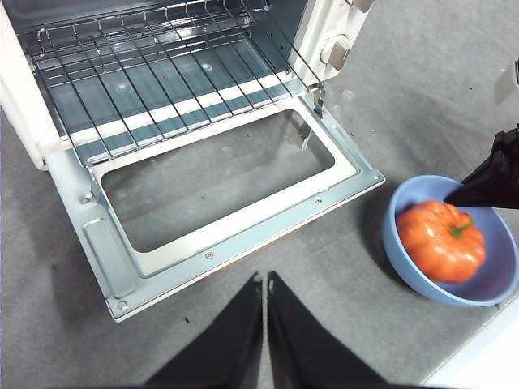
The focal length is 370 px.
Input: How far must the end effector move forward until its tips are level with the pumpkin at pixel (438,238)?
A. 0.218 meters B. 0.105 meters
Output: A.
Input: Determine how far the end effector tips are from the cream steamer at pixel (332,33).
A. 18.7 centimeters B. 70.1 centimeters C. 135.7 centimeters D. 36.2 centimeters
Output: D.
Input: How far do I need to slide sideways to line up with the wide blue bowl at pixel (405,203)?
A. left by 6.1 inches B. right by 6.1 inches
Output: B.
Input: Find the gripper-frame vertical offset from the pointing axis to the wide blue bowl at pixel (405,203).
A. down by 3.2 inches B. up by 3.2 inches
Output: A.
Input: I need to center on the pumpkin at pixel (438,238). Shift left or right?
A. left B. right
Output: B.
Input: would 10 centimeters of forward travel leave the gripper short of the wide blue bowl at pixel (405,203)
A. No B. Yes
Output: B.
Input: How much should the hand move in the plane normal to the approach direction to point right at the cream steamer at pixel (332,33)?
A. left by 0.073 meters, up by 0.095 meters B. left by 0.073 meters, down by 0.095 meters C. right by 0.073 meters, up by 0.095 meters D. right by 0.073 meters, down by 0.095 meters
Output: C.
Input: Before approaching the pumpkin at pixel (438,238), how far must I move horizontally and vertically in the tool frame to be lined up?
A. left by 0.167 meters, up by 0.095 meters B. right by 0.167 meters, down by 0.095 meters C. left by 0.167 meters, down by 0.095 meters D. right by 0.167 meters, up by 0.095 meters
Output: B.
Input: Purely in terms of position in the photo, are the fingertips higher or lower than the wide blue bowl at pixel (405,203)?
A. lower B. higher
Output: A.
